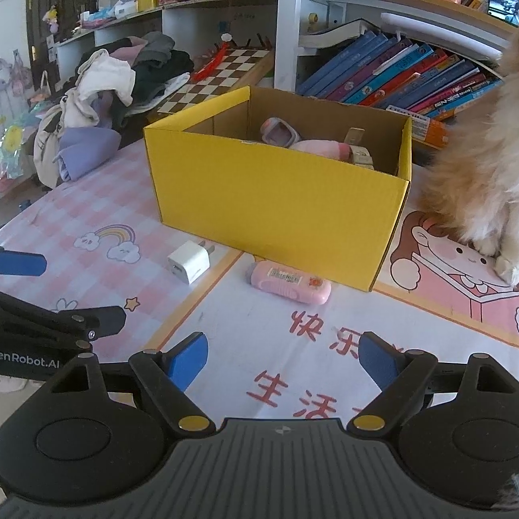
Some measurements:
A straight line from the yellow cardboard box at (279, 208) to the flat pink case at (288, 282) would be 62 mm long.
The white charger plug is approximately 36 mm in width.
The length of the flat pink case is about 69 mm.
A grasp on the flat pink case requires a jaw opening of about 26 mm.
